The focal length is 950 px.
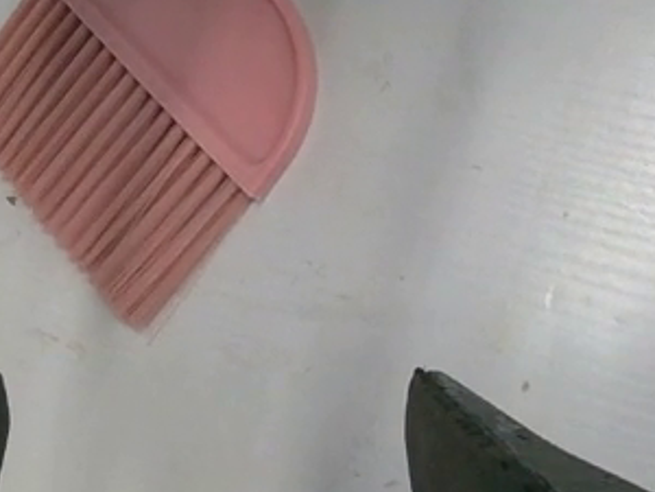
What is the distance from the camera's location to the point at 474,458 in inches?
4.34

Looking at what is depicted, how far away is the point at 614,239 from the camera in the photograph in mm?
271

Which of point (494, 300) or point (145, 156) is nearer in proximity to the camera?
point (494, 300)

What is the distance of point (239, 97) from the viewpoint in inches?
12.31

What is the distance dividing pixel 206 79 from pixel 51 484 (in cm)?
15.4

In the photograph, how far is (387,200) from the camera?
29.5cm

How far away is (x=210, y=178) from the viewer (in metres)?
0.315

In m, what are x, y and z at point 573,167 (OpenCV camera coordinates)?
(0.067, -0.022, 0.276)

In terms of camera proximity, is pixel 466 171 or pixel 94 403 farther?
pixel 94 403

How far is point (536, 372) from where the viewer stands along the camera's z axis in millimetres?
276

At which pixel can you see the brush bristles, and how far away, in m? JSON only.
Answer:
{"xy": [110, 180], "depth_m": 0.331}

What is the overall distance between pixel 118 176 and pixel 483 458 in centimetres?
24.5

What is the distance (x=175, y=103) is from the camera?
0.320m

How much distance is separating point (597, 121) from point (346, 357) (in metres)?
0.099

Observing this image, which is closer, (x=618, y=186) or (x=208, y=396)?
(x=618, y=186)

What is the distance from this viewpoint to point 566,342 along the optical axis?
0.897ft

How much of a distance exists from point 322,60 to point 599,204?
0.314ft

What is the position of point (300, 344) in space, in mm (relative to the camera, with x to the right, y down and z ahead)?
(-9, 31, 302)
